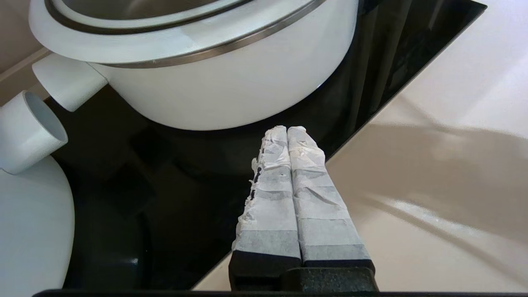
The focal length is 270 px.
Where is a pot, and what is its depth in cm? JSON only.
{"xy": [211, 63], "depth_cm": 20.5}
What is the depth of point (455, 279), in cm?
20.0
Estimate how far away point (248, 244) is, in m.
0.076
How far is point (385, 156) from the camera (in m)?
0.251
